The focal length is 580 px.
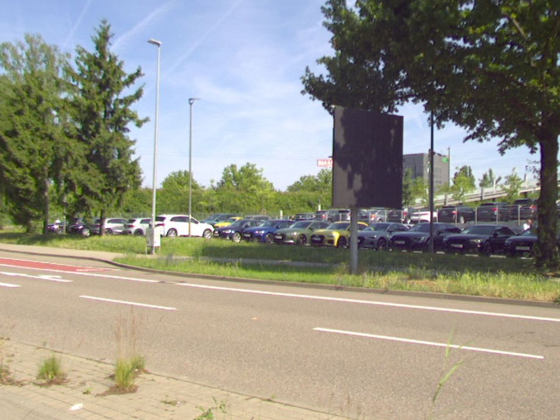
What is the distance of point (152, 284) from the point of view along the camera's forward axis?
1586 cm

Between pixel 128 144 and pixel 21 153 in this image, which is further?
pixel 21 153

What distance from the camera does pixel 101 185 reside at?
3549cm

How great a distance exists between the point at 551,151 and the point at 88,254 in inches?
946

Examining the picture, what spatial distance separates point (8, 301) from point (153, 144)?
17.6 m

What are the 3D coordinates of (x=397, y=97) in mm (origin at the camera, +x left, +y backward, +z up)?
(-3789, -18343, 3497)

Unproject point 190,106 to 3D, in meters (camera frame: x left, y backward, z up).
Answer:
(5.35, -35.26, 6.08)

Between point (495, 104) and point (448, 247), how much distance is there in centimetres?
848

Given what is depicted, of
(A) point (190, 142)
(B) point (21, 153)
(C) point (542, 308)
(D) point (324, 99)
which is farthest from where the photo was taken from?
(B) point (21, 153)

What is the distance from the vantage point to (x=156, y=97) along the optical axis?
94.2ft

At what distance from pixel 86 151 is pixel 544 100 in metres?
27.6

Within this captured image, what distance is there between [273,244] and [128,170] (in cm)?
1307

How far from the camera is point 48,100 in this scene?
4228 cm

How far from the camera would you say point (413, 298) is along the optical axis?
42.0 feet

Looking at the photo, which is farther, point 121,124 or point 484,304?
point 121,124

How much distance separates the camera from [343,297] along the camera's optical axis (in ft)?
42.1

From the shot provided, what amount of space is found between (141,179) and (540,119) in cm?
2813

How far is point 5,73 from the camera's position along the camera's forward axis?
47.3 meters

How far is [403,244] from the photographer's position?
24955mm

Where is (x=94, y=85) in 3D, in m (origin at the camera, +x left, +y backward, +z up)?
(11.53, -36.97, 7.55)

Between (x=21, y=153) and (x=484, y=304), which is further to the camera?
(x=21, y=153)

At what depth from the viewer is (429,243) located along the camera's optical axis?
23.0 m

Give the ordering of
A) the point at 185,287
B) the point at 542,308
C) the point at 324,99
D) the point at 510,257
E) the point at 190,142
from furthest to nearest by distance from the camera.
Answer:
the point at 190,142 → the point at 510,257 → the point at 324,99 → the point at 185,287 → the point at 542,308
